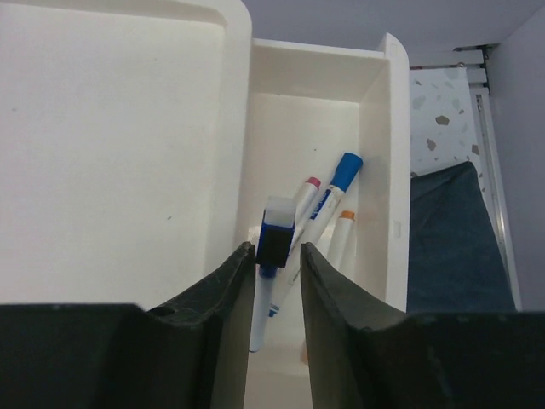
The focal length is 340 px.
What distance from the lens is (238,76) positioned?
0.198 metres

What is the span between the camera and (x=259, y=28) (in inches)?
16.43

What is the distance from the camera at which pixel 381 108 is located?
236mm

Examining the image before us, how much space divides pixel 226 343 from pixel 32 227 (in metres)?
0.177

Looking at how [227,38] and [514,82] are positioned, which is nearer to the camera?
[227,38]

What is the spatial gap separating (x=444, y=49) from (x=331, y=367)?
1.807ft

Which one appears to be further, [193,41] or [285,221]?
[193,41]

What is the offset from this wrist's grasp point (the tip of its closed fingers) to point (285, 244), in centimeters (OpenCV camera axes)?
(0.4, -0.3, -1.1)

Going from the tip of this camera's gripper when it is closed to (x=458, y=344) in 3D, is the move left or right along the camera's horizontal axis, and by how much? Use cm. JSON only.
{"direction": "right", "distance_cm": 1.9}

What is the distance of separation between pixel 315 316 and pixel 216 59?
0.173m

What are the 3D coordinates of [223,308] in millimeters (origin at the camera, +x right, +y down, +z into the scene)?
(-13, 23, 78)

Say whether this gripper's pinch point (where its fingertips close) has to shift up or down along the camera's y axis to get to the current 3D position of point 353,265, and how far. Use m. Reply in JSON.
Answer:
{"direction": "down", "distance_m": 0.027}

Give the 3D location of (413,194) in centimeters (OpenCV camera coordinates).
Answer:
(16.7, -1.9, 41.6)

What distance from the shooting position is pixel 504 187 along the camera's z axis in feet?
1.571

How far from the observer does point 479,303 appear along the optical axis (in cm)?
41.3

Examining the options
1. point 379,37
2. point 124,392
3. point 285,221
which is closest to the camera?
point 124,392

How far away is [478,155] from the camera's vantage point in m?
0.455

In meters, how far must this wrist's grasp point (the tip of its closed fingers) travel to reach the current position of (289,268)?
0.116

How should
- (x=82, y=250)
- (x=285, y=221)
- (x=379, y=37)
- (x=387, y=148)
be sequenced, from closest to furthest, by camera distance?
(x=285, y=221), (x=82, y=250), (x=387, y=148), (x=379, y=37)

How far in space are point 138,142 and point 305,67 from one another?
0.129 m

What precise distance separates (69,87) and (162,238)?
0.358 feet

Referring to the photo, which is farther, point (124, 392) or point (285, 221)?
point (285, 221)

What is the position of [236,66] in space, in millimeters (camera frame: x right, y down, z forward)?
(-26, -85, 199)

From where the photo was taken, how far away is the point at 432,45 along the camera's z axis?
0.473m

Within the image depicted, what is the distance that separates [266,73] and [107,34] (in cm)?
10.8

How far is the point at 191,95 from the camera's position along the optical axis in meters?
0.202

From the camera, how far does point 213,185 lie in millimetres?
190
